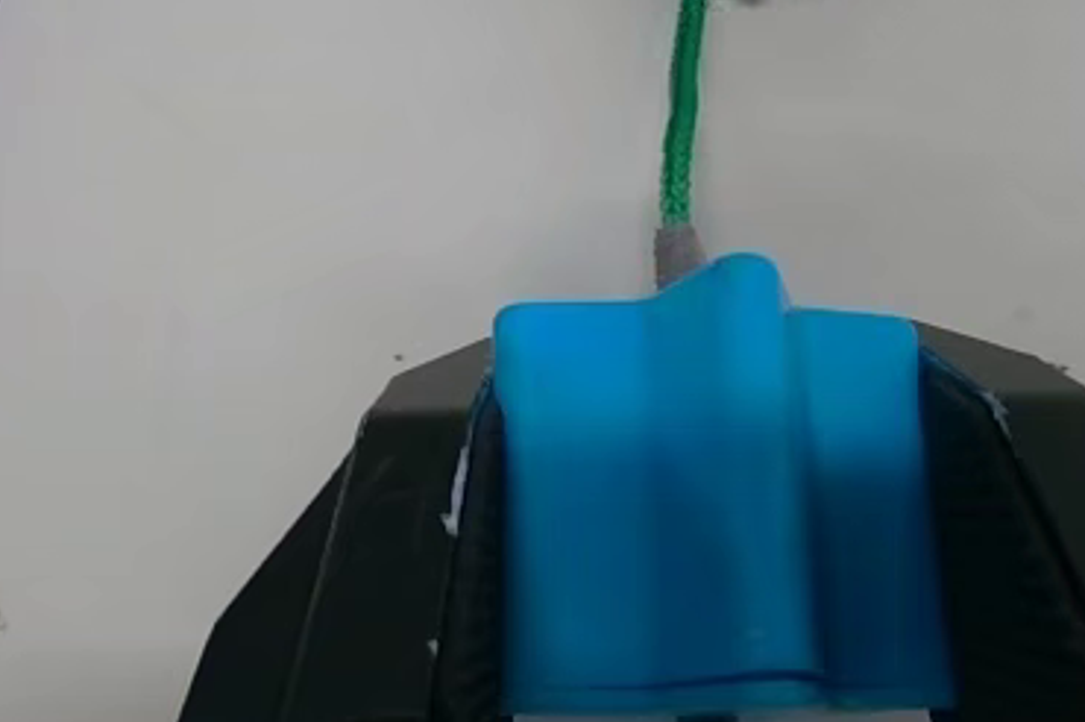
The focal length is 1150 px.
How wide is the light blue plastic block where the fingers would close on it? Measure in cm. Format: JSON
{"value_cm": 2.9}
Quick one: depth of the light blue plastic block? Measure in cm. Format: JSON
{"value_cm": 7.6}
